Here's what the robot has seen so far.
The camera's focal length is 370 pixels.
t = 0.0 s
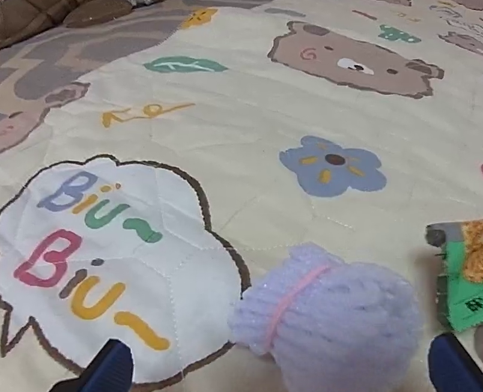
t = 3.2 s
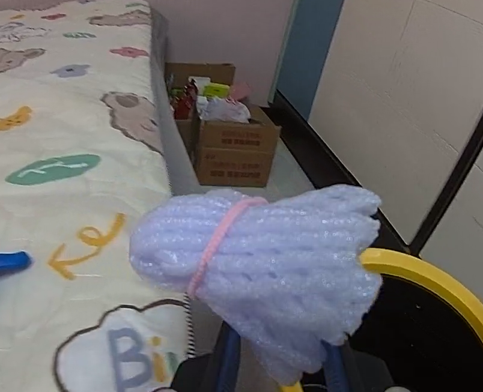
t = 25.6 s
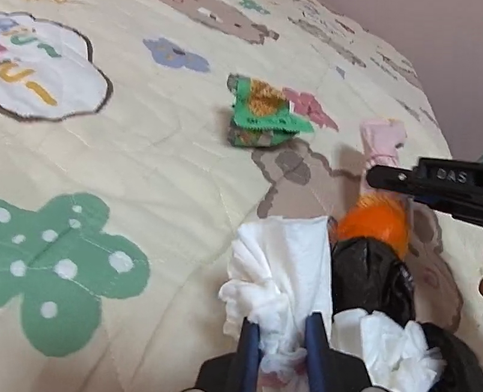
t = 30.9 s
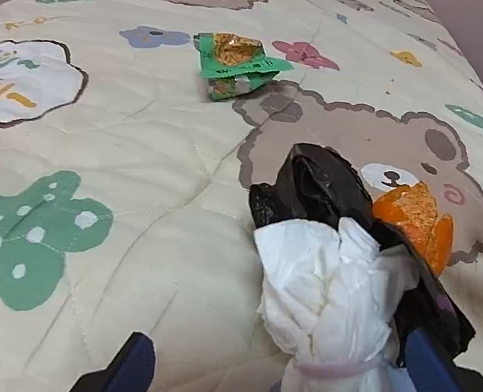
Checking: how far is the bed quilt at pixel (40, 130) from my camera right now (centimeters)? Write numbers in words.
Twenty-three centimetres

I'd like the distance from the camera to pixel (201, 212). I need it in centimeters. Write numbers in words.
Twenty centimetres

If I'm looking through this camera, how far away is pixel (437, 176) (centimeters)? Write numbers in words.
Twenty-seven centimetres

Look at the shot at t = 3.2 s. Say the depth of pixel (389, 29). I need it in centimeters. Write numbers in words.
Ninety-nine centimetres

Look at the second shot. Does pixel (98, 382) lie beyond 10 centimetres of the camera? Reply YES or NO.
YES

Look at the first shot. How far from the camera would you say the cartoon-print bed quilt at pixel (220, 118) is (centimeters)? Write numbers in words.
Thirty-two centimetres

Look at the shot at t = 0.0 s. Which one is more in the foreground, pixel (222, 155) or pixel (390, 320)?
Pixel (390, 320)

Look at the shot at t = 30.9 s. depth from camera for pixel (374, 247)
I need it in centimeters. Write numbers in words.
Twelve centimetres

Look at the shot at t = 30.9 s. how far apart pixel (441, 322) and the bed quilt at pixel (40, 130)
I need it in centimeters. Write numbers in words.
Twenty-six centimetres

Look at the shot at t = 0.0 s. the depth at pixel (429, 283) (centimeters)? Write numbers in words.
Nineteen centimetres

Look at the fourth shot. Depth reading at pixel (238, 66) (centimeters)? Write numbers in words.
Twenty-nine centimetres

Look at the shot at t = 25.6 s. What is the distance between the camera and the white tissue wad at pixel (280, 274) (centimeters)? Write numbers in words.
Thirteen centimetres

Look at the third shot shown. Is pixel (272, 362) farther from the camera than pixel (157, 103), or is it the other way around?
Pixel (157, 103)

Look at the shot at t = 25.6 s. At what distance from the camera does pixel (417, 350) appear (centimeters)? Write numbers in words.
Thirteen centimetres

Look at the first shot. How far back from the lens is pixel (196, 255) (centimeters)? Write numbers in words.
Twenty centimetres

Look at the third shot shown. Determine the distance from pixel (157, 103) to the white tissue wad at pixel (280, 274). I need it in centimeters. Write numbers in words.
Twenty-one centimetres

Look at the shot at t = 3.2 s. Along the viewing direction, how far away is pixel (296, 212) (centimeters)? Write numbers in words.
Ten centimetres

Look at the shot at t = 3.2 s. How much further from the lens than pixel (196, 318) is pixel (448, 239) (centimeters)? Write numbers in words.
Fifty-five centimetres

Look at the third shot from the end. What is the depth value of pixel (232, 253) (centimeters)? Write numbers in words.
Ten centimetres

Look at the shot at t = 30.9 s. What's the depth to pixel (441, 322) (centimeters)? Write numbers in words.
Eleven centimetres

